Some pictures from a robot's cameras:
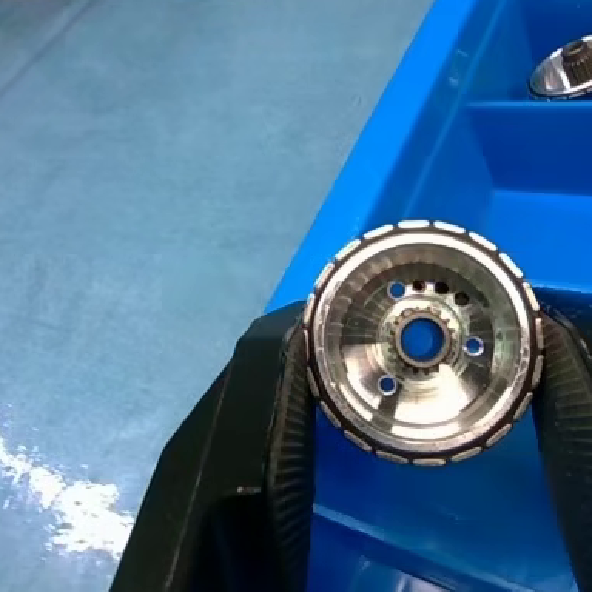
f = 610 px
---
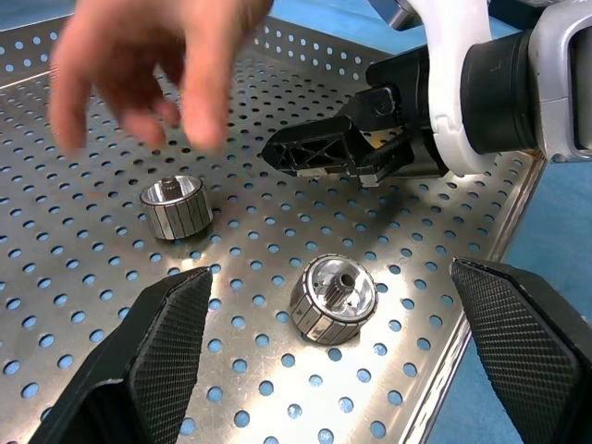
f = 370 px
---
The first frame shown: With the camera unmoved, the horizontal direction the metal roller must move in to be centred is left.
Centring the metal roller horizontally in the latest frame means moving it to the right.
